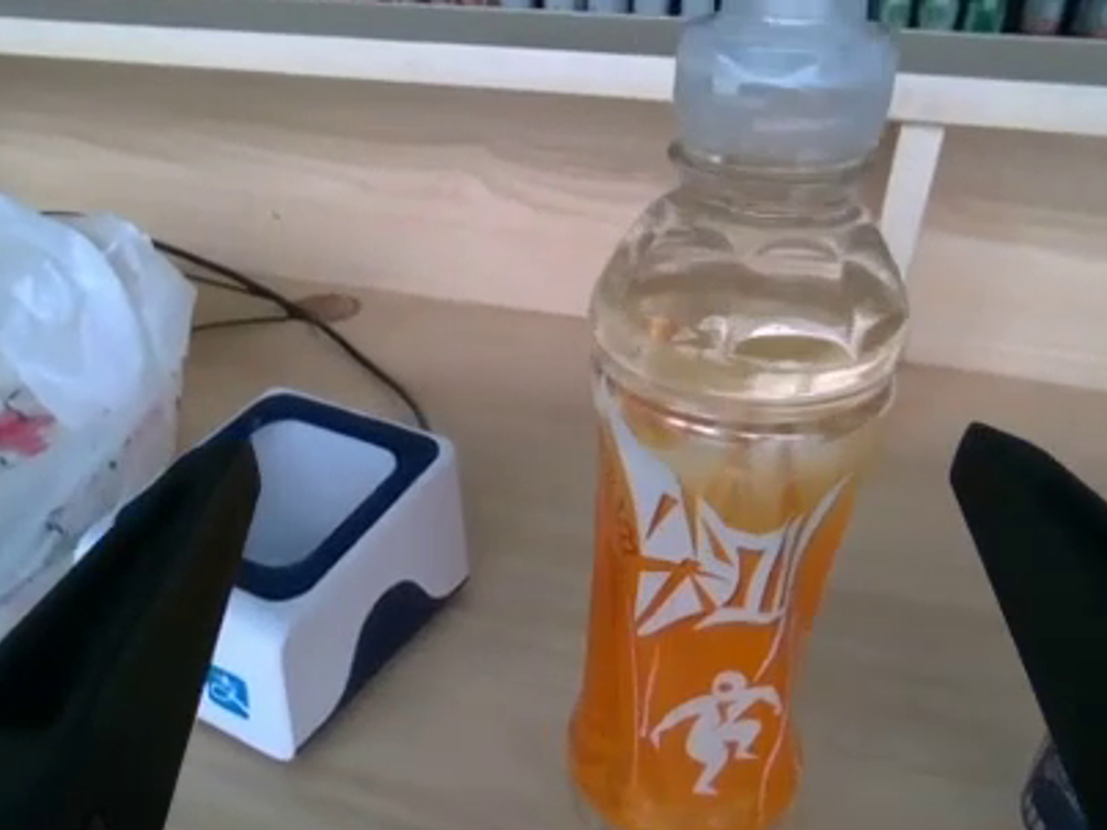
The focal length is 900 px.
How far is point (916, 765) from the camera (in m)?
0.294
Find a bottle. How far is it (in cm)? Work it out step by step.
Position in the image: (748, 298)
Opposite edges: (599, 425), (871, 439)
Span in pixels = sqrt((871 - 599)^2 + (439 - 425)^2) = 272 px
Real span: about 5.5 cm
Depth = focal length * real span / span in pixels = 900 * 5.5 / 272 = 18.2 cm
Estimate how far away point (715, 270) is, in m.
0.169
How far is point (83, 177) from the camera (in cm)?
64.4
